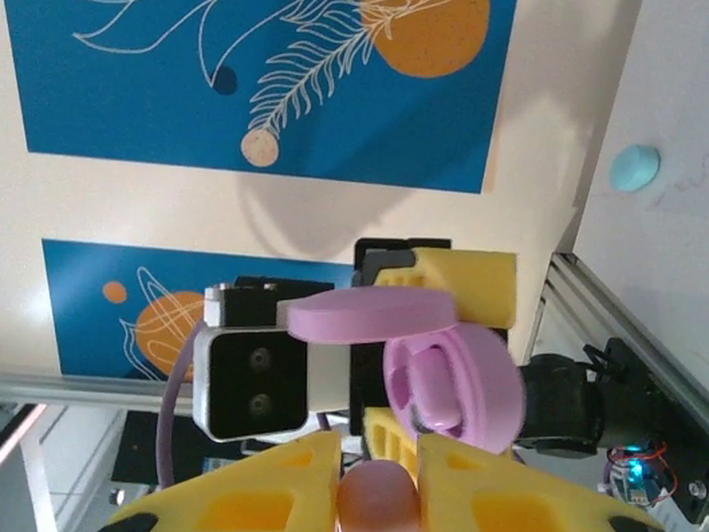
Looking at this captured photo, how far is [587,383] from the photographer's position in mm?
472

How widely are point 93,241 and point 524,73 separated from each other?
2.095ft

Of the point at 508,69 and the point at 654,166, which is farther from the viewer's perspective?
the point at 508,69

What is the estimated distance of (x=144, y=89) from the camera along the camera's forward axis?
0.679 m

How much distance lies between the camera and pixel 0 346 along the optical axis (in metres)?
0.832

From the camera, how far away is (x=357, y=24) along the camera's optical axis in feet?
2.115

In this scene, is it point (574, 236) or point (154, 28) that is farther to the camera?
point (574, 236)

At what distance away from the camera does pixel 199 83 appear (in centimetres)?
67.6

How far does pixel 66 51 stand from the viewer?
0.662 metres

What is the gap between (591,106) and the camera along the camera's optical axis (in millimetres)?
683

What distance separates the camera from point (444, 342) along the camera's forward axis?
0.138 metres

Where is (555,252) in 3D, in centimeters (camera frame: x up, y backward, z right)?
(2.0, -76.5, 29.7)

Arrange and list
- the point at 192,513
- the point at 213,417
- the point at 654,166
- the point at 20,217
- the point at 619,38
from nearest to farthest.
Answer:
1. the point at 192,513
2. the point at 213,417
3. the point at 654,166
4. the point at 619,38
5. the point at 20,217

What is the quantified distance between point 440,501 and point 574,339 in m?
0.672

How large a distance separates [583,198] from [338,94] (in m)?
0.372

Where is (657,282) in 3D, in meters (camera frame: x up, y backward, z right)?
(-0.016, -0.512, 0.303)

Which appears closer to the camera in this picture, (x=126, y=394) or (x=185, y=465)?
(x=126, y=394)

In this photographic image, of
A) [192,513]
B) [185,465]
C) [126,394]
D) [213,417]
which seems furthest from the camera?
[185,465]

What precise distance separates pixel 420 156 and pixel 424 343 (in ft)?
1.939

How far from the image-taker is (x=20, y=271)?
2.566ft

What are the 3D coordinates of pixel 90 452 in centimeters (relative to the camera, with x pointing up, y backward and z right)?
(-157.7, -448.5, -223.1)

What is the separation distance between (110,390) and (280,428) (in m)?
0.738

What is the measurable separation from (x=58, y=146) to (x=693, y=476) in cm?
80.9
